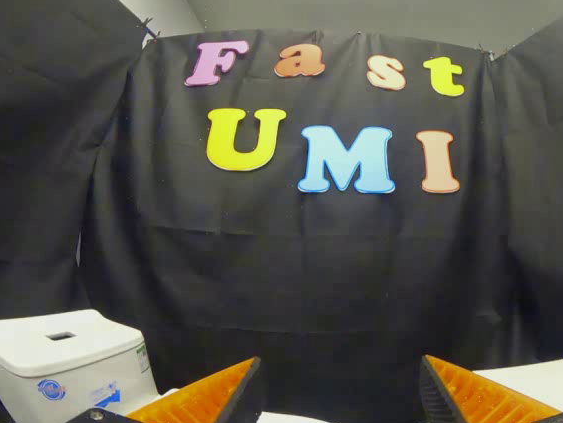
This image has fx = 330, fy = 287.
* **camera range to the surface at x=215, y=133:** 127 cm
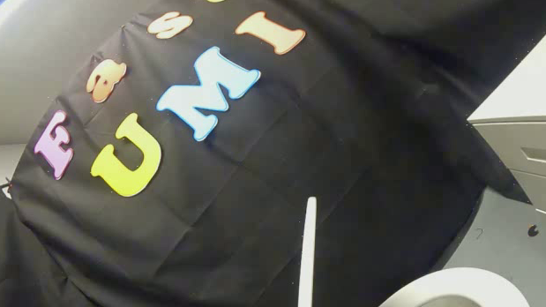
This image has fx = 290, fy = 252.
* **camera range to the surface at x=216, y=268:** 99 cm
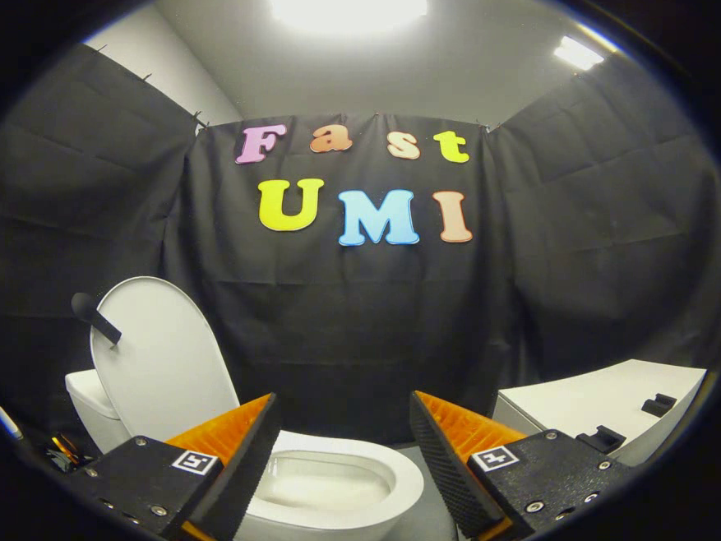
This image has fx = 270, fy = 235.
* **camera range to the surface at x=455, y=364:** 117 cm
